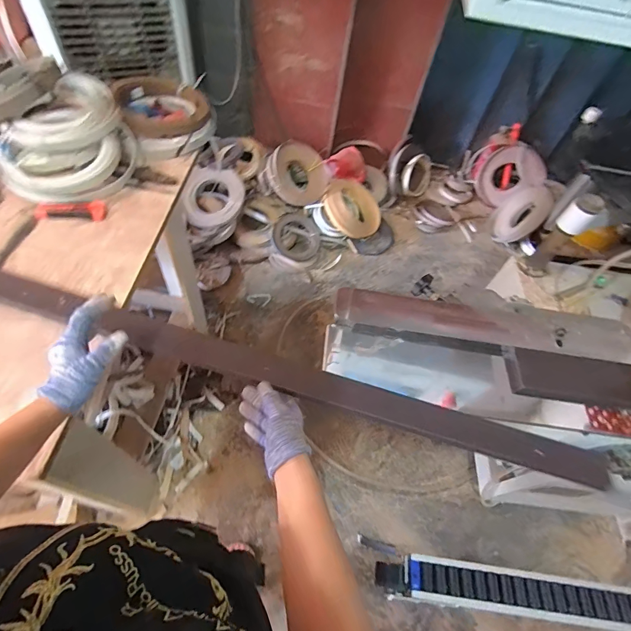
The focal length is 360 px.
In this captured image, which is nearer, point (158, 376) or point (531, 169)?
point (158, 376)

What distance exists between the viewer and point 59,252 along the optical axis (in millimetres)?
620

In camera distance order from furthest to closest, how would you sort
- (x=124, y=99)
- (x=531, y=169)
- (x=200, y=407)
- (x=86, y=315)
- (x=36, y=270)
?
1. (x=531, y=169)
2. (x=200, y=407)
3. (x=124, y=99)
4. (x=36, y=270)
5. (x=86, y=315)

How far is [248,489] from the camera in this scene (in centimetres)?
117.7

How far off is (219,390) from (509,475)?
37.61 inches

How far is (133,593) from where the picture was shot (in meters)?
0.242

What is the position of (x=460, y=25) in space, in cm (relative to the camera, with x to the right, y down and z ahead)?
(62.1, -124.0, 153.3)

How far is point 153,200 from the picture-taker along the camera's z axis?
70.9 cm

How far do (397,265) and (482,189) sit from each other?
775 millimetres

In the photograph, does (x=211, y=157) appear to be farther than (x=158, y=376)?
Yes

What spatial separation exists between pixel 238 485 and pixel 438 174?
1879 millimetres

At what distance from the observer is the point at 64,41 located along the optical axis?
4.495ft

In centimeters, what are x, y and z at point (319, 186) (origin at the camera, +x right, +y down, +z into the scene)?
(1.9, -64.6, 180.2)

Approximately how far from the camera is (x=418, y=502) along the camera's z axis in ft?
3.863

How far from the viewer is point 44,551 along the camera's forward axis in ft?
0.746

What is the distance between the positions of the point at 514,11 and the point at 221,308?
130.9 centimetres

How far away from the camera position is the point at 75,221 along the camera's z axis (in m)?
0.670

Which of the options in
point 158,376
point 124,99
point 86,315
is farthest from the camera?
point 158,376

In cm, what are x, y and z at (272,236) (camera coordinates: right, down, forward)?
(-19.7, -36.3, 164.7)

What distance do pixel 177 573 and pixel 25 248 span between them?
2.000 feet

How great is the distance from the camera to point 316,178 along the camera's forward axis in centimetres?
178.9

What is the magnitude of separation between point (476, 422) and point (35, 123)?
942 millimetres

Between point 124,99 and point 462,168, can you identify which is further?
point 462,168
